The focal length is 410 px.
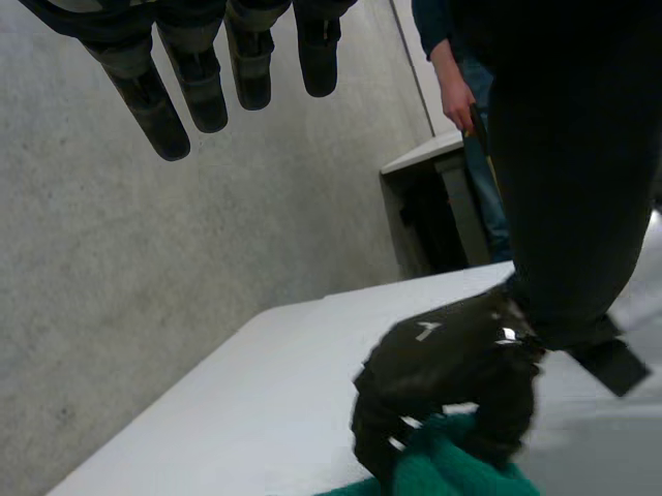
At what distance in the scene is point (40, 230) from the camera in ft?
1.93

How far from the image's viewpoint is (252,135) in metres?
1.06

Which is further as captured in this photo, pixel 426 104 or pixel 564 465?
pixel 426 104

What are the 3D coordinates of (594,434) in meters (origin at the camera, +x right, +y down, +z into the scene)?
(0.200, 0.140, 0.308)

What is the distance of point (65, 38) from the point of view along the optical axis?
0.68 metres

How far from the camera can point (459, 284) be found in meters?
0.65

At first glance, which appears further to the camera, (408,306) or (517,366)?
(408,306)

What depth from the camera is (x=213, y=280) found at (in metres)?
0.84

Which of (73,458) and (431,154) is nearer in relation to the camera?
(73,458)

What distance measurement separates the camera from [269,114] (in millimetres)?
1140

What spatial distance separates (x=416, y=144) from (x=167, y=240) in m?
1.82

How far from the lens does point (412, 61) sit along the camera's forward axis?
2.41m

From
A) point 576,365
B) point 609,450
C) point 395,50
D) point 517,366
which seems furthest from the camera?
point 395,50

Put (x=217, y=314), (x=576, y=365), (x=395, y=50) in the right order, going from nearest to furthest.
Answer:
1. (x=576, y=365)
2. (x=217, y=314)
3. (x=395, y=50)

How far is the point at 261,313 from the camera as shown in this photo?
946 mm

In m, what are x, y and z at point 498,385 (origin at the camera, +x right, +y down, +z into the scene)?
(0.088, 0.071, 0.214)

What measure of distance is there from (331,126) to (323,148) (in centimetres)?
13.3

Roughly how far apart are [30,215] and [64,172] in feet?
0.30

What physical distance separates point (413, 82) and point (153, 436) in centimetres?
248.0

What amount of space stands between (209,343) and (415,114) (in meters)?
2.03

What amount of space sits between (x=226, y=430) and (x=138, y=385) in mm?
243

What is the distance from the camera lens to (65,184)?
632mm

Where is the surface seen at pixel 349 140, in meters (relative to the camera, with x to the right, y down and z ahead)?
(0.065, -0.427, 1.551)
